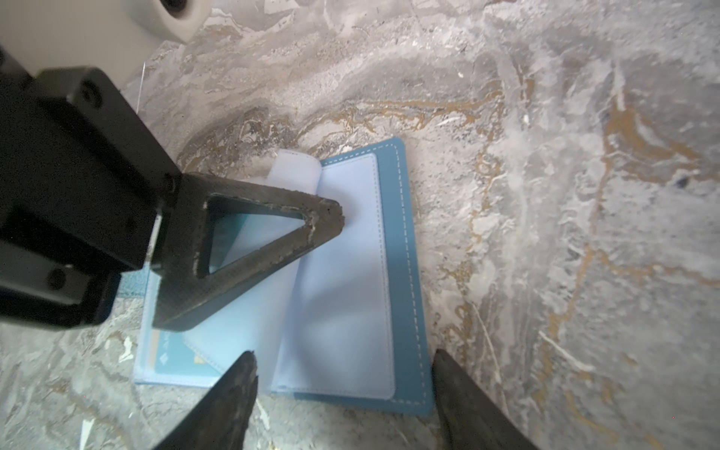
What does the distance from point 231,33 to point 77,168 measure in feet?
0.563

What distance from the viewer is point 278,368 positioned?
11.3 centimetres

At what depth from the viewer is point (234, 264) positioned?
99 mm

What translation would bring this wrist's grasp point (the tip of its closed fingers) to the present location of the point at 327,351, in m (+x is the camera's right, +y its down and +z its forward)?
(-0.005, 0.003, 0.015)

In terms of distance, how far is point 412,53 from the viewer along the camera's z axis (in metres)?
0.138

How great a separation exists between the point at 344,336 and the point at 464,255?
0.060m

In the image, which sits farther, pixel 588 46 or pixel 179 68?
pixel 179 68

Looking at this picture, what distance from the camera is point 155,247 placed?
10.5 cm

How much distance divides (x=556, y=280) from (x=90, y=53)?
191 mm

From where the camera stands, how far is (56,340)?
0.586 feet

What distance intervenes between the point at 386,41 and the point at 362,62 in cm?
1.8

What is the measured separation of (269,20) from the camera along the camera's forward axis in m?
0.187

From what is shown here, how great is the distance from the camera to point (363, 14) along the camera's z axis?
0.157 meters

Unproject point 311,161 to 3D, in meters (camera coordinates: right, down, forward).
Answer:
(-0.017, -0.030, 0.136)

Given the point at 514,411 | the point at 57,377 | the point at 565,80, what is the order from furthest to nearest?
the point at 57,377
the point at 565,80
the point at 514,411

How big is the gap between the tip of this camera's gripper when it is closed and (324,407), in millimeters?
30

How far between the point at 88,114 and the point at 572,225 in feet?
0.552

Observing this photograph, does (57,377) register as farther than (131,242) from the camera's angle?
Yes

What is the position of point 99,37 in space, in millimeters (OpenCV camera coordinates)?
(-92, -65, 95)

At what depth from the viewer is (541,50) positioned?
115 mm

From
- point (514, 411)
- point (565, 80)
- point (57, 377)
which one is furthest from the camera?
point (57, 377)

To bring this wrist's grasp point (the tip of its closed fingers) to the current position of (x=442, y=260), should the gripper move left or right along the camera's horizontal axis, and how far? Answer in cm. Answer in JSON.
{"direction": "right", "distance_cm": 4.4}

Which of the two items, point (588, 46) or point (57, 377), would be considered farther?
point (57, 377)

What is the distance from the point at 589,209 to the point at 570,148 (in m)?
0.024

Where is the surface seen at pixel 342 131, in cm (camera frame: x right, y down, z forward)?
(0.0, -4.6, 14.1)

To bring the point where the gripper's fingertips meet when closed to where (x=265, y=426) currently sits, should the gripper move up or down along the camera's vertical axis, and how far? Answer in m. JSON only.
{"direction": "down", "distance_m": 0.038}

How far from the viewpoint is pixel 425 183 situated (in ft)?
0.387
